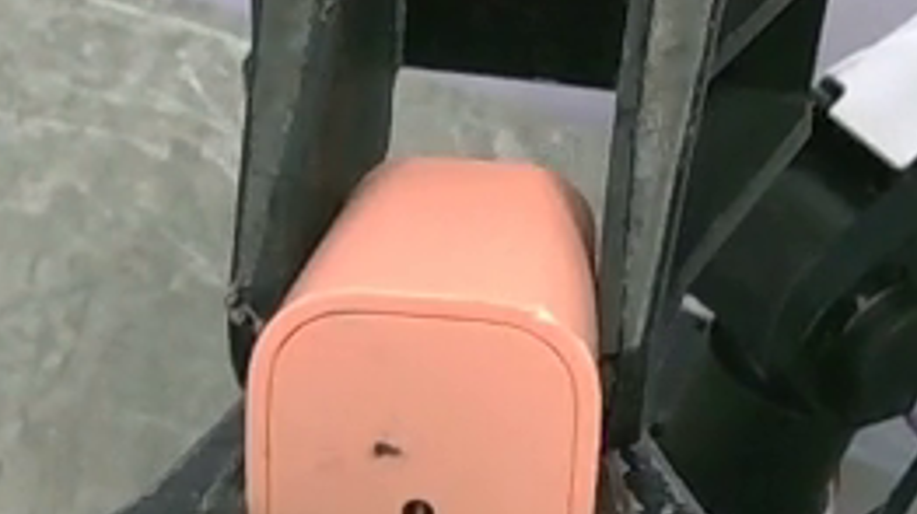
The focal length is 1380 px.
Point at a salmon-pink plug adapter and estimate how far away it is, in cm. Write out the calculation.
Pixel: (421, 379)
Edges: (250, 461), (596, 461)
Apparent span = 596 - 250 = 346 px
Actual span ~ 2.7 cm
Distance from the camera = focal length * actual span / apparent span = 1380 * 2.7 / 346 = 10.8 cm
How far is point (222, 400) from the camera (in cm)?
48.4
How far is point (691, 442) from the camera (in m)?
0.469
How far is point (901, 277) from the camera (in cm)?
40.9
